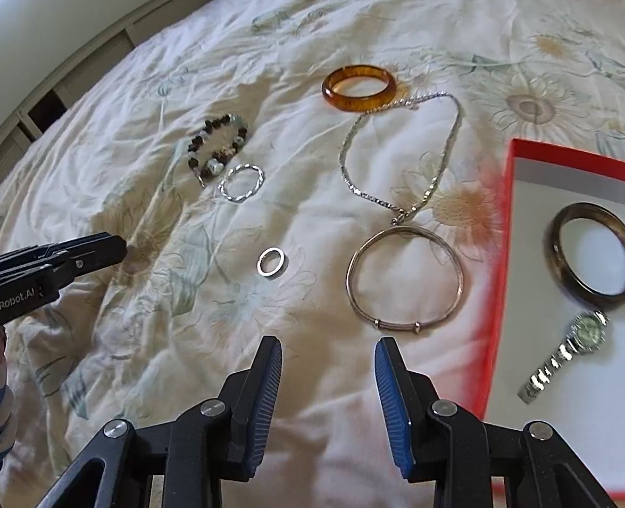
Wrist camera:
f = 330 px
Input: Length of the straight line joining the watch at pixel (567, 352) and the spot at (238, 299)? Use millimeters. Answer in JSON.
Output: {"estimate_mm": 209}
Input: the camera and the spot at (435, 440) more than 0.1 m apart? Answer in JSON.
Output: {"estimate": false}
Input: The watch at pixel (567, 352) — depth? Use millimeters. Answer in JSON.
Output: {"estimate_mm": 138}
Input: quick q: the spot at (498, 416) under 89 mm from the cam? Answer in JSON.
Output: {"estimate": false}
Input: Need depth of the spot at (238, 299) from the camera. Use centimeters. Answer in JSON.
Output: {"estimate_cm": 21.5}
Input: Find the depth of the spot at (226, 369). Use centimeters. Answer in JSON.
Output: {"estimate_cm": 18.6}
